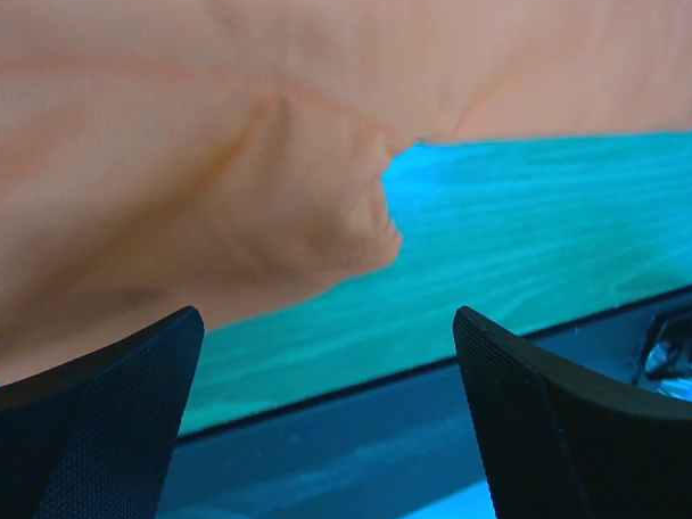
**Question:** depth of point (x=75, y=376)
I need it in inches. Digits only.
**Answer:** 3.5

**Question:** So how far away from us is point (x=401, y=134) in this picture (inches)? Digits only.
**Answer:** 7.0

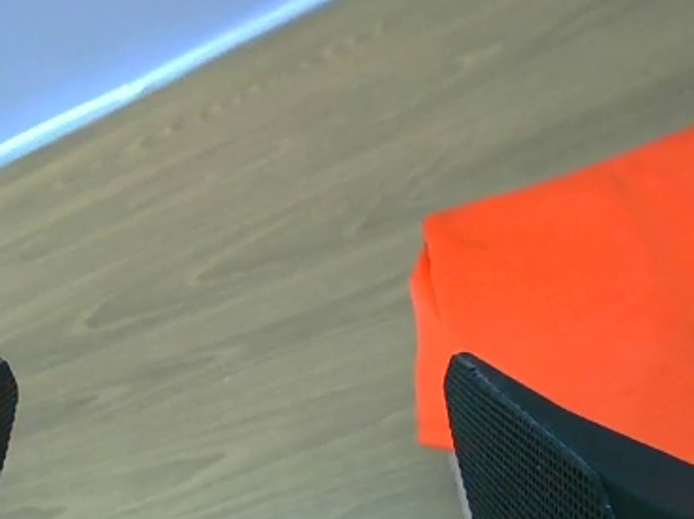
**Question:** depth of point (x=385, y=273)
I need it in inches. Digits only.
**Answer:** 19.7

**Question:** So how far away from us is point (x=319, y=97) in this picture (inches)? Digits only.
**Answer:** 23.9

